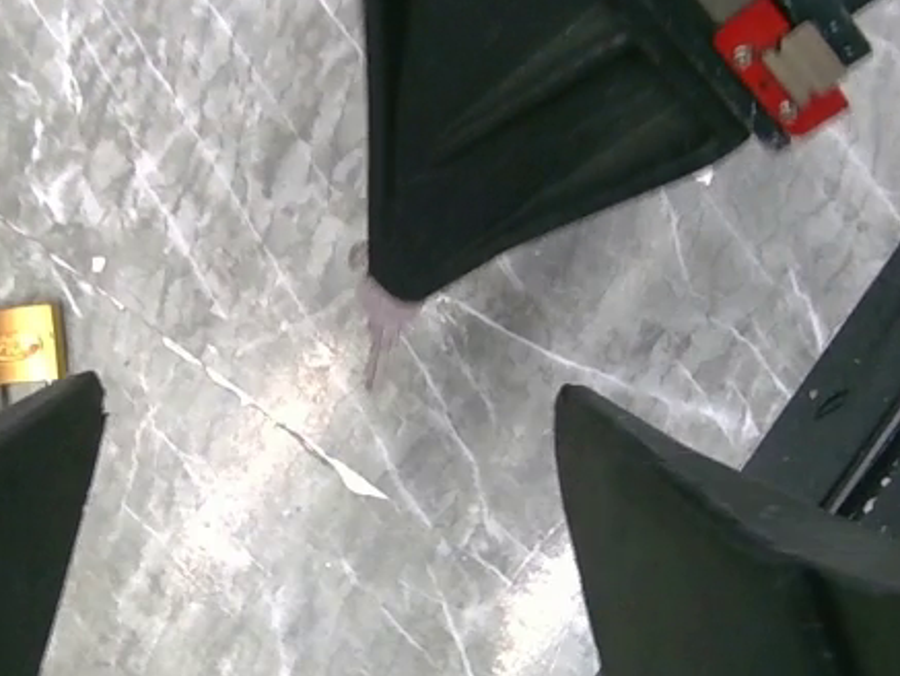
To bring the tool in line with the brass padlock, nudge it left.
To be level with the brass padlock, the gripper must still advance 11.5 cm.
